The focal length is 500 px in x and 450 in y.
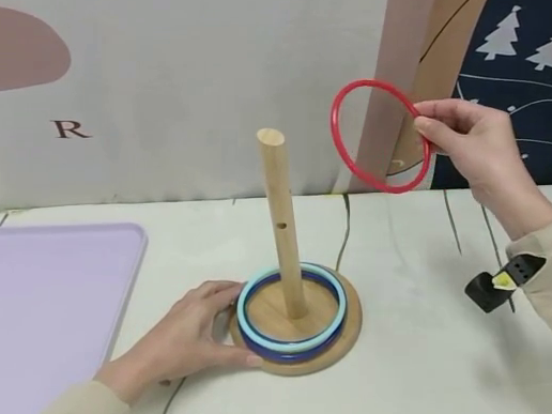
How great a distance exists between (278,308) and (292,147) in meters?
0.217

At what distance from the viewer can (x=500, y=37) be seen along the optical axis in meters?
0.526

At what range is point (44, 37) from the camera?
526 millimetres

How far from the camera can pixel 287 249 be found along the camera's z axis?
461 mm

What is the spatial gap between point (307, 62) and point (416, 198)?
0.262 m

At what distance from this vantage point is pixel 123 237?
2.171ft

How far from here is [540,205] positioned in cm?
35.6

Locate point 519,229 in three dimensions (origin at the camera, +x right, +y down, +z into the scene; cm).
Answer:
(18.5, 2.0, 37.0)

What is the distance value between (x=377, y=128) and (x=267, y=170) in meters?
0.264

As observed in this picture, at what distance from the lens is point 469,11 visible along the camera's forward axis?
1.632 ft

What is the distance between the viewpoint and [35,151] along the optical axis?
2.120 ft

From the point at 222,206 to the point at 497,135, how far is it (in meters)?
0.399

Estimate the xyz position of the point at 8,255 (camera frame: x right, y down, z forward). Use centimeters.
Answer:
(-30.3, 5.7, 64.3)

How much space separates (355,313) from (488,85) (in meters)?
0.340

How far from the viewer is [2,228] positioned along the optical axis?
696 millimetres

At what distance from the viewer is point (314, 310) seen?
0.556m

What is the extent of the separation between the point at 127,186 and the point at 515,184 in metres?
0.498

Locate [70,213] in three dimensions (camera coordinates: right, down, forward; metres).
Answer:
(-0.265, 0.006, 0.713)
